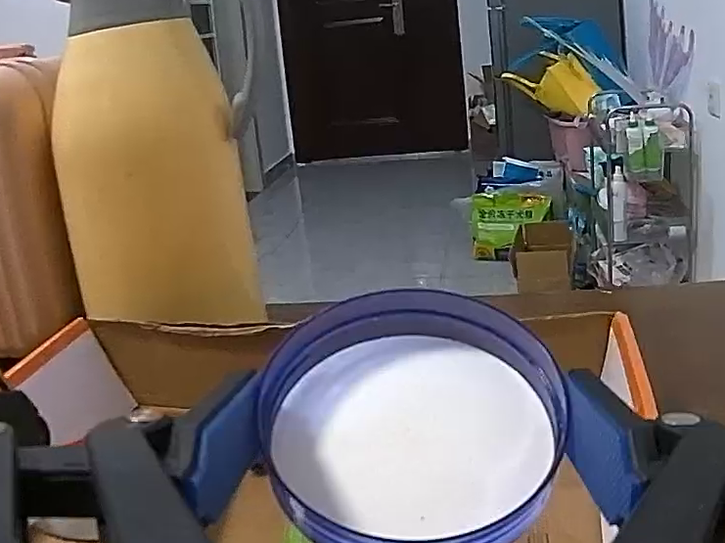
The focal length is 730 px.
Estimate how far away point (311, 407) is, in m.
0.142
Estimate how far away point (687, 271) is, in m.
2.023
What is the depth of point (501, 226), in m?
2.693
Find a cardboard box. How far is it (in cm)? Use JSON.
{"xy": [545, 249], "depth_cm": 214.2}
